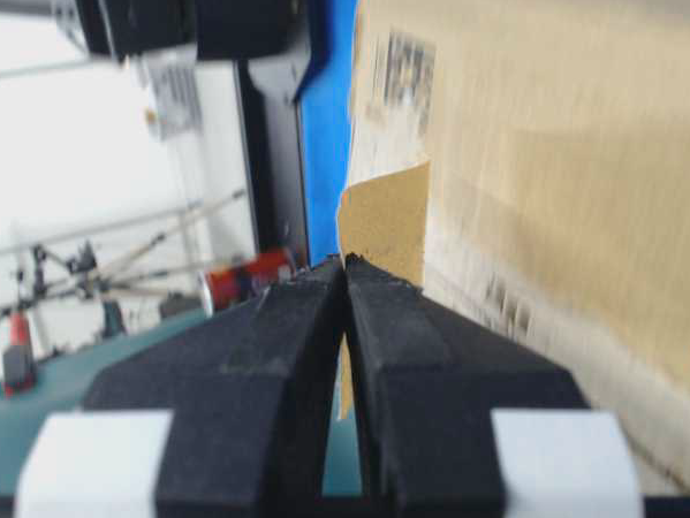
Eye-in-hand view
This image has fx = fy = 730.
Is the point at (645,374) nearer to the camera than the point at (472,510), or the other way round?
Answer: The closer one is the point at (472,510).
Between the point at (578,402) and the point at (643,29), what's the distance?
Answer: It's about 0.109 m.
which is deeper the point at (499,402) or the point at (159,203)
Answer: I think the point at (159,203).
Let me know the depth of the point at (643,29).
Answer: Maybe 0.152 m.
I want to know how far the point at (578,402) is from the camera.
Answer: It's 0.072 m away.
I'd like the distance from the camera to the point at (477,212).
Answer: 0.220 m from the camera.
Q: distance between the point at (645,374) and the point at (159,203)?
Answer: 4.557 m
